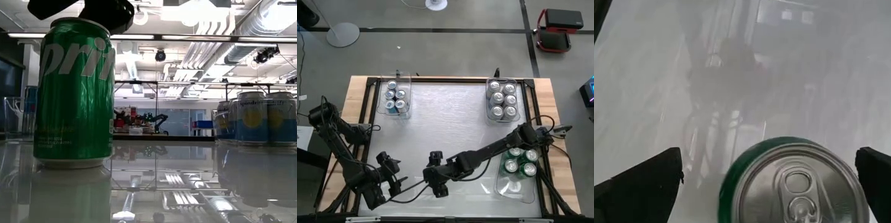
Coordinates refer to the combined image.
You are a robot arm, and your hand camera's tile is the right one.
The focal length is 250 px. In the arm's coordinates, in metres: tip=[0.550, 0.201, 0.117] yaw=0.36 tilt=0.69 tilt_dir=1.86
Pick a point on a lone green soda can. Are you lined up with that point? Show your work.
Lone green soda can: at (792, 199)
Going straight down, the gripper lands at: (770, 158)
Error right in the image ≈ 0.009 m
Error up in the image ≈ -0.018 m
Image right, in the arm's axes = (cos(yaw), sin(yaw)) = (cos(0.36), sin(0.36)) = (0.936, 0.352)
Image up, in the arm's axes = (-sin(yaw), cos(yaw)) = (-0.352, 0.936)
Move = error right × image right + error up × image up = 0.009 × (0.936, 0.352) + (-0.018) × (-0.352, 0.936) = (0.015, -0.014) m
Target = tip + move = (0.550, 0.201) + (0.015, -0.014) = (0.565, 0.187) m
Distance to move = √(0.015² + (-0.014)²) = 0.021 m
Lined up (within 0.02 m)? 0.021 ≥ 0.02, so no
